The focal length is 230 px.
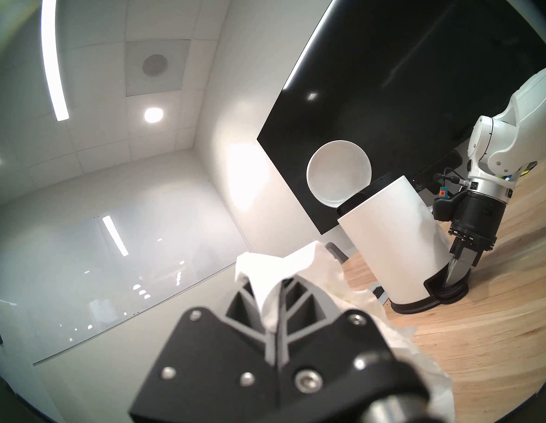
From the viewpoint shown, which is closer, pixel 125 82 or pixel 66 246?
pixel 125 82

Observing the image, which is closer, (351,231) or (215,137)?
(351,231)

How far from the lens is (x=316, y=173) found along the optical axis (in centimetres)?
59.5

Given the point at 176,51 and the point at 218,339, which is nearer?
the point at 218,339

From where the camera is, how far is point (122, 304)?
211.1 centimetres

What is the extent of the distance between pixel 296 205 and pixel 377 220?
1579mm

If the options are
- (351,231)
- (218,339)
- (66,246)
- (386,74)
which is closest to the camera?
(218,339)

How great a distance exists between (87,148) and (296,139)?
2324 mm

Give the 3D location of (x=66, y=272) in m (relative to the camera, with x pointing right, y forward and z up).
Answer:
(-2.144, 1.999, -0.638)

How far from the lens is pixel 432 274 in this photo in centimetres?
36.8

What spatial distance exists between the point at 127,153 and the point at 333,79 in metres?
2.633

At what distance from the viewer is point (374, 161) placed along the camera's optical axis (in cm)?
115.9

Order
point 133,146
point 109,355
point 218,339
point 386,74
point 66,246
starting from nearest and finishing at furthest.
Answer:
point 218,339 < point 386,74 < point 109,355 < point 66,246 < point 133,146

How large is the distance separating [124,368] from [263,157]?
2.446 metres

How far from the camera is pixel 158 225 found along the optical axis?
8.584 feet

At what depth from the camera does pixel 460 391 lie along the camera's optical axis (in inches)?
6.78

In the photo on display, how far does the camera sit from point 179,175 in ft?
9.905

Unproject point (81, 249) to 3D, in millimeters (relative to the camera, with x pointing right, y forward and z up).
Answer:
(-2066, 2163, -408)

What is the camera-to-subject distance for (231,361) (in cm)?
6.1

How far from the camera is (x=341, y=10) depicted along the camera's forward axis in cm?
95.6

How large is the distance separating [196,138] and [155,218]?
122.6 centimetres

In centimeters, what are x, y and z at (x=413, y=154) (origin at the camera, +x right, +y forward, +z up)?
(66.2, 99.8, 26.9)

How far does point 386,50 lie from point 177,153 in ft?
9.666
